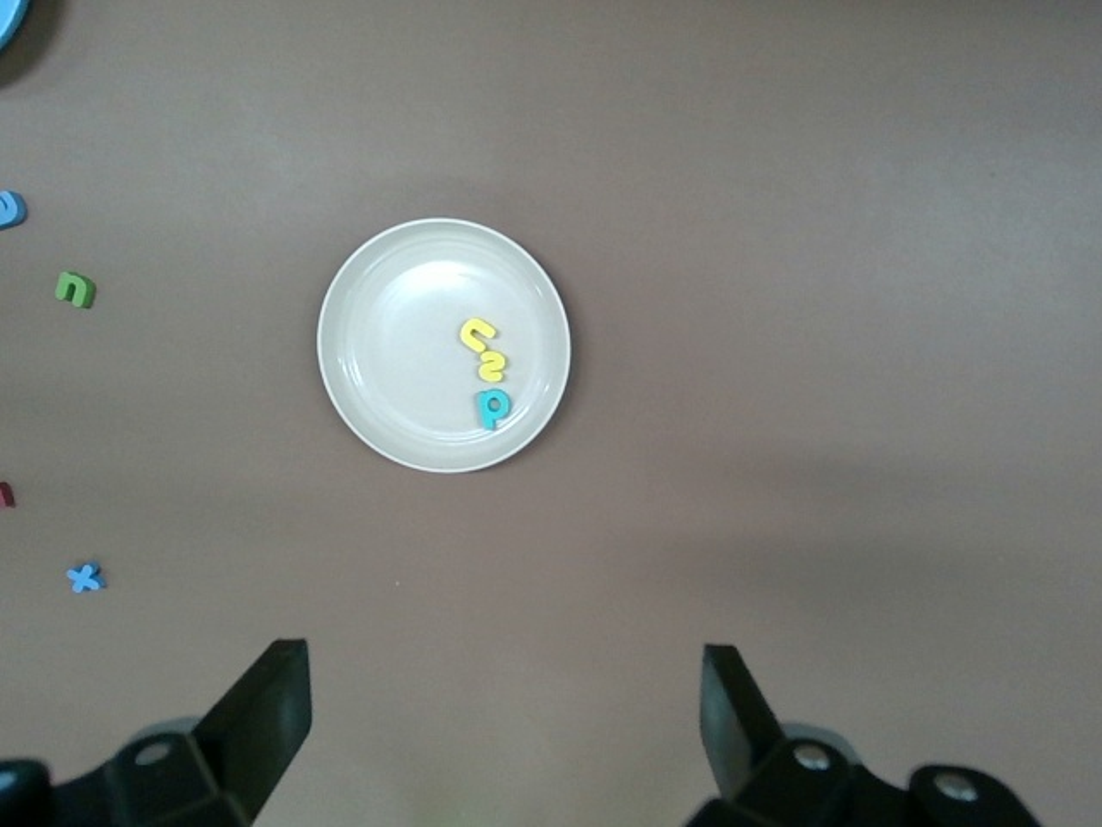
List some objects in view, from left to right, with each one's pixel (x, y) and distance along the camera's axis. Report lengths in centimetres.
blue letter x: [86, 578], 58.4 cm
white plate: [396, 369], 54.4 cm

